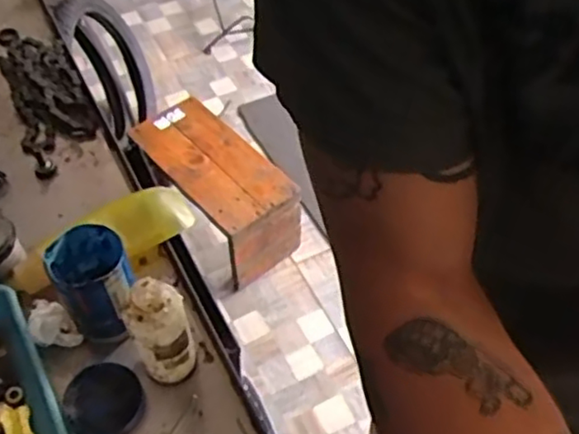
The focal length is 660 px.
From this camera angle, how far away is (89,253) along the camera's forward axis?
51.2cm

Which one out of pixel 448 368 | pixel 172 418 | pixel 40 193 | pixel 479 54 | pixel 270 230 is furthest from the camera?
pixel 270 230

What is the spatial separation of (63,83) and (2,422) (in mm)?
346

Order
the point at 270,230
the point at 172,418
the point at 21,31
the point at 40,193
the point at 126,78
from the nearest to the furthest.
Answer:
the point at 172,418 < the point at 40,193 < the point at 21,31 < the point at 270,230 < the point at 126,78

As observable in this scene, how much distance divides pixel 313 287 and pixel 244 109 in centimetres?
61.5

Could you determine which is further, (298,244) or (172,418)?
(298,244)

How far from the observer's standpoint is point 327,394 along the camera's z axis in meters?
1.435

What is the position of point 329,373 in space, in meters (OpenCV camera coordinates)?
(0.090, 0.351, 1.470)

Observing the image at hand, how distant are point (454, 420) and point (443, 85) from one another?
13.7 centimetres

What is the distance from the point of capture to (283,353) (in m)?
1.486

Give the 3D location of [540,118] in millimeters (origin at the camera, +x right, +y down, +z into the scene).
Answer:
(100, -39, 259)

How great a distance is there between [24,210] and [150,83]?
4.500ft

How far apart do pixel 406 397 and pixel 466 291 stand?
2.50 inches

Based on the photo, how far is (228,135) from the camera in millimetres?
1576

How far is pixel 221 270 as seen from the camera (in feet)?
5.265

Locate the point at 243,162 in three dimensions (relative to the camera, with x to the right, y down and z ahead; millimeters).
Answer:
(-104, -124, 1512)

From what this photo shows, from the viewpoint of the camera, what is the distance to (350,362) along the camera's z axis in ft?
4.879

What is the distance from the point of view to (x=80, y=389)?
491mm

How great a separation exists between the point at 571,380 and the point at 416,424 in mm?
151

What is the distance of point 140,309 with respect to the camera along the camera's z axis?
0.430m

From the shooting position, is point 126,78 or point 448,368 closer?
point 448,368

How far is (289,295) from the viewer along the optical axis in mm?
1586

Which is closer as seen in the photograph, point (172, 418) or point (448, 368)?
point (448, 368)
